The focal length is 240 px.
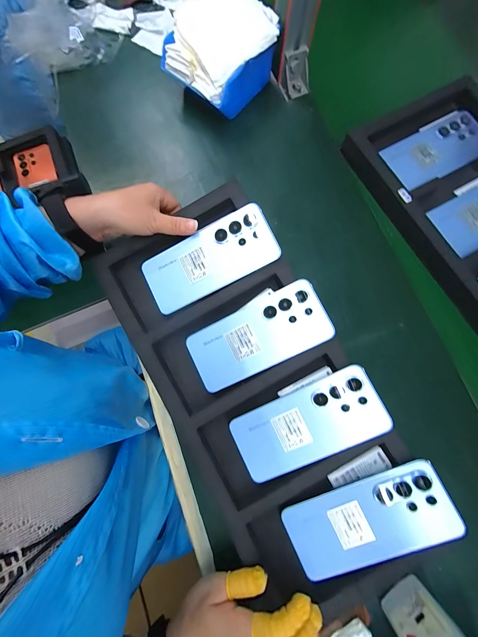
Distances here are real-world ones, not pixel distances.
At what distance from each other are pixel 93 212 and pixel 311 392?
31.9 cm

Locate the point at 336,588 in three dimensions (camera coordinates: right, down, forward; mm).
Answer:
(102, 286, 257)

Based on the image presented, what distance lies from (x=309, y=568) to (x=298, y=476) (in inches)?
3.84

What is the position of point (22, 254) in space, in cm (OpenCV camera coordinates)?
(-23.1, -6.8, 25.0)

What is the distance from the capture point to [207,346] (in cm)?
30.7

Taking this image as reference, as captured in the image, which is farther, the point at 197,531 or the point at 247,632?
the point at 197,531

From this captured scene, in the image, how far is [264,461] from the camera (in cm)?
28.5

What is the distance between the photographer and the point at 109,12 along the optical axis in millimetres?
448

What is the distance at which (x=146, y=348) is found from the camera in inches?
11.63

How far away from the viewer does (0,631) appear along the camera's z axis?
0.107 m

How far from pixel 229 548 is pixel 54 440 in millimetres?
246

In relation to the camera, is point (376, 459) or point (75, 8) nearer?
point (376, 459)

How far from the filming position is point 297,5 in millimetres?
332

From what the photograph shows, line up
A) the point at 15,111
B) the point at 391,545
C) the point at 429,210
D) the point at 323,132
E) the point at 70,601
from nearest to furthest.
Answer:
the point at 70,601 → the point at 391,545 → the point at 429,210 → the point at 323,132 → the point at 15,111

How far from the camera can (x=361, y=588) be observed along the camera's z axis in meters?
0.254

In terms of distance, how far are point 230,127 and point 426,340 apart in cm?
44.1

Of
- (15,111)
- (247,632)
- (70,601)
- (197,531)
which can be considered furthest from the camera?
(15,111)

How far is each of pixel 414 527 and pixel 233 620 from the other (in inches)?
8.00

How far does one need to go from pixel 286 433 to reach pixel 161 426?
0.527 feet

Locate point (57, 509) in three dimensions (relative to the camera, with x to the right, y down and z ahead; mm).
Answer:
(-118, 124, 149)

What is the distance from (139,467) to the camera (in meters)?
0.243

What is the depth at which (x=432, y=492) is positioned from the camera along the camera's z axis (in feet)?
0.861

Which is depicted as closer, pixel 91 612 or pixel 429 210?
pixel 91 612
